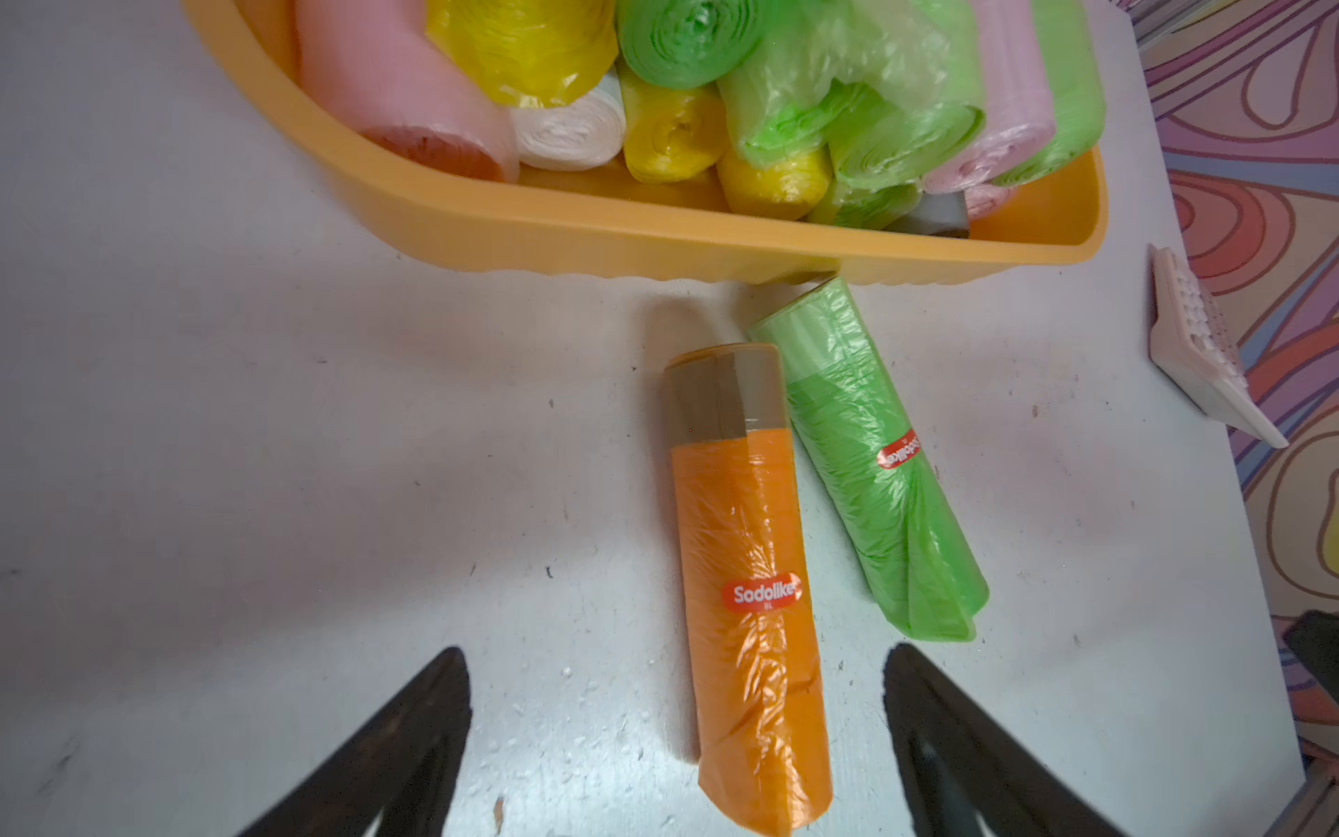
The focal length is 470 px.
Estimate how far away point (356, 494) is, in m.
0.143
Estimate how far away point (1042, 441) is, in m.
0.306
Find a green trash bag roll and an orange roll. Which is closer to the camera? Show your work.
Green trash bag roll: pixel (927, 585), depth ≈ 18.8 cm
Orange roll: pixel (764, 771), depth ≈ 14.6 cm
Depths: 14.6 < 18.8
Closer to the camera: orange roll
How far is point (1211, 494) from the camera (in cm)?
40.6
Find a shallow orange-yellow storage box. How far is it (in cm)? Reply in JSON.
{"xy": [593, 222], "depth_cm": 11.0}
